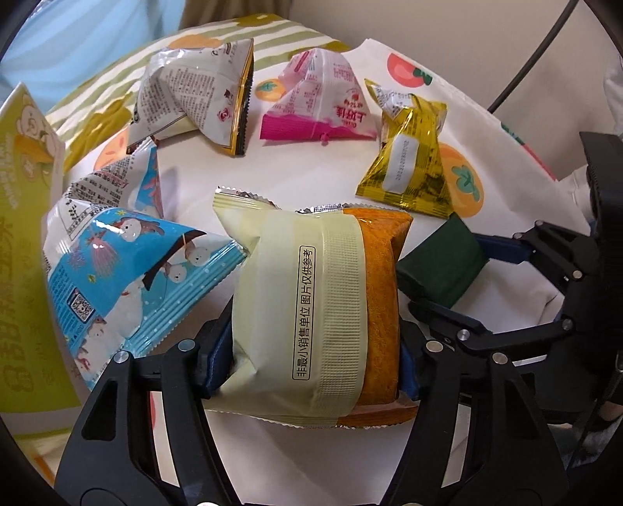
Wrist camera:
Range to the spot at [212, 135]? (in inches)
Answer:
7.5 inches
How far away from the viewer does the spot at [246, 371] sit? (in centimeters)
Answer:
6.9 centimeters
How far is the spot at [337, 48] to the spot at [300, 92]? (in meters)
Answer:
0.749 meters
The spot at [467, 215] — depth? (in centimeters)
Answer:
19.9 centimeters
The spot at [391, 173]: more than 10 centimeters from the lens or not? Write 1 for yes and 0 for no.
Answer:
1
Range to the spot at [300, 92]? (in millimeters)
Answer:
187 millimeters
